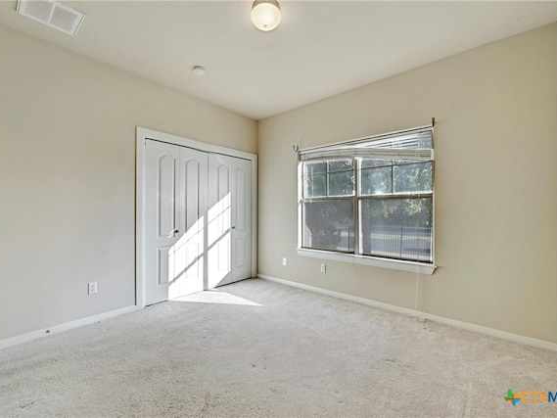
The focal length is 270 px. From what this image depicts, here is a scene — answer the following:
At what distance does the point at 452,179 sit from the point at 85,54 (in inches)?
155

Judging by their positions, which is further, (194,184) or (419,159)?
(194,184)

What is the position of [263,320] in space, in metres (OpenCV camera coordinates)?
(-0.16, 1.19, 2.89)

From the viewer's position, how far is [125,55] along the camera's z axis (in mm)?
2748

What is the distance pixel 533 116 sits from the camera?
2369mm

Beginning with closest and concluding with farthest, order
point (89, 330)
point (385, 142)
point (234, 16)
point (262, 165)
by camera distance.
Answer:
point (234, 16), point (89, 330), point (385, 142), point (262, 165)

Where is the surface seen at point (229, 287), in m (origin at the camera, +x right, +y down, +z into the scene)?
(-0.74, 1.19, 4.11)

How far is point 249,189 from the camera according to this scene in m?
4.55

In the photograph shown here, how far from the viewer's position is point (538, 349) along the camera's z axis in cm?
232

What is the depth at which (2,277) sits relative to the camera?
228cm

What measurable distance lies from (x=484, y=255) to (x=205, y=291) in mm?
3370

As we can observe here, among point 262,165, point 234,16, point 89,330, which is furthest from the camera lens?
point 262,165

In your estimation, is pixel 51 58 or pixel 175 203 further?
pixel 175 203

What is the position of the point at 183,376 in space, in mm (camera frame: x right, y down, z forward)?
(-677, 1192, 1923)

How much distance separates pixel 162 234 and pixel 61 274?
108 centimetres

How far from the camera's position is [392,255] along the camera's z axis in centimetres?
320

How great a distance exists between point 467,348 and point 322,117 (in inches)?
120

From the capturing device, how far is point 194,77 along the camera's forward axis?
322cm

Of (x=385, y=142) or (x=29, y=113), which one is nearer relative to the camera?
(x=29, y=113)

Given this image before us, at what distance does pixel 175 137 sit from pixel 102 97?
88 cm

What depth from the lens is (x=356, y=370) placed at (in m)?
2.01

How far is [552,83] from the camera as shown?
90.4 inches

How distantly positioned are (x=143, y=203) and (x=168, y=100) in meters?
1.37
